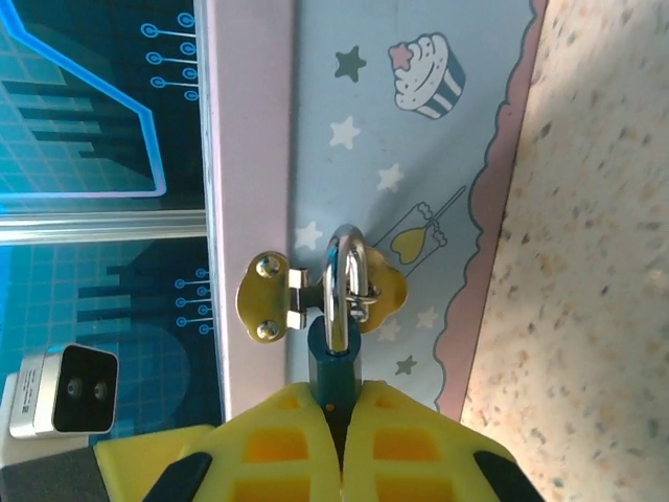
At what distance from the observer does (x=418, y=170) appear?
0.10 metres

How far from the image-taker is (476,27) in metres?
0.09

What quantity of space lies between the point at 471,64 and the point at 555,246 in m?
0.05

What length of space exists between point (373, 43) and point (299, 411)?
0.250 feet

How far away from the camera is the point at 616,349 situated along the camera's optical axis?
81 mm

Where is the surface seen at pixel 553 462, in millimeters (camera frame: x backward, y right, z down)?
(-98, 52, 50)

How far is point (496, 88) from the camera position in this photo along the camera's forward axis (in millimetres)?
96

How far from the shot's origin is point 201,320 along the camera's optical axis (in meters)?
0.75

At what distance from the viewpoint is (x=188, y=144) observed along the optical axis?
621 millimetres

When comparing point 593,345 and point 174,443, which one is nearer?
point 593,345

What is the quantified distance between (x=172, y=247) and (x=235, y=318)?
0.75 m

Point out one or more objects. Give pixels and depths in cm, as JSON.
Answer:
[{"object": "pale lavender cartoon tin", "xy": [418, 157], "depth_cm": 9.8}, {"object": "padlock", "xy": [335, 368], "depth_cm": 8.0}, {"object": "brass hasp", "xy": [267, 298], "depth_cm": 9.8}, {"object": "shiny metal shackle", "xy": [344, 280], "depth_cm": 8.1}]

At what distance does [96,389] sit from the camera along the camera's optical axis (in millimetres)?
213

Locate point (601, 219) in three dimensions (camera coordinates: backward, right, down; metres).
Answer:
(-0.082, 0.054, -0.007)

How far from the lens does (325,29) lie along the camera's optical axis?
8.3 cm

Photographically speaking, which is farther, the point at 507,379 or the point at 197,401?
the point at 197,401

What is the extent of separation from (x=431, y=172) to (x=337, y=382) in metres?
0.05
